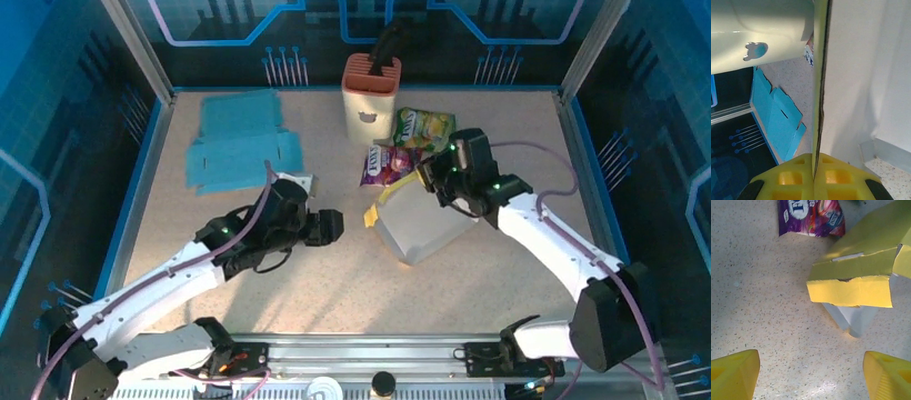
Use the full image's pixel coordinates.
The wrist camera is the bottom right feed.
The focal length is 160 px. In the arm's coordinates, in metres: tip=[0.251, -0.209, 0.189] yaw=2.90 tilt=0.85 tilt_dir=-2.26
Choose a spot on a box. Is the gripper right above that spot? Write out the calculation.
Box: at (863, 263)
Where the gripper would land: (760, 350)
Offset right in the image ~ 0.080 m
Offset up in the image ~ 0.095 m
Image right, in the arm's axes = (cos(yaw), sin(yaw)) = (cos(2.90), sin(2.90)) = (-0.971, 0.239)
Image up, in the arm's axes = (-sin(yaw), cos(yaw)) = (-0.239, -0.971)
Move = offset right * image right + offset up * image up = 0.080 * (-0.971, 0.239) + 0.095 * (-0.239, -0.971) = (-0.100, -0.073) m
Target = tip + move = (0.251, -0.209) + (-0.100, -0.073) = (0.151, -0.282) m
Length of the move = sqrt((-0.100)**2 + (-0.073)**2) = 0.124 m
Lined up (within 0.02 m)? 0.124 >= 0.02, so no
